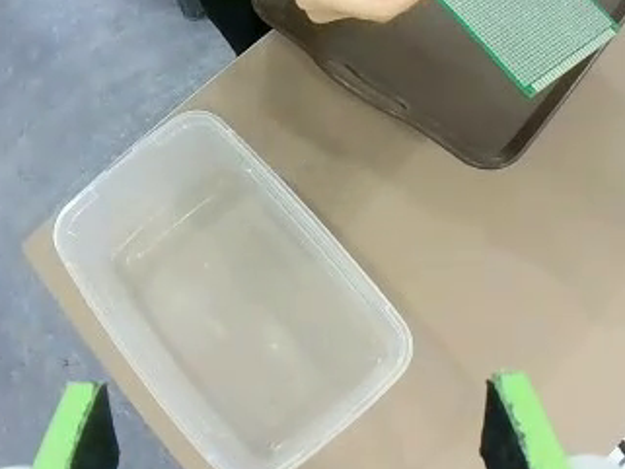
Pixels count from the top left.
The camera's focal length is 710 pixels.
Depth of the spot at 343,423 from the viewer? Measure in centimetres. approximately 57.2 centimetres
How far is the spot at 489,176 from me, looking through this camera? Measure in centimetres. approximately 72.3 centimetres
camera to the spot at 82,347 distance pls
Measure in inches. approximately 63.9 inches
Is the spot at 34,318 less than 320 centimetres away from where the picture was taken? yes
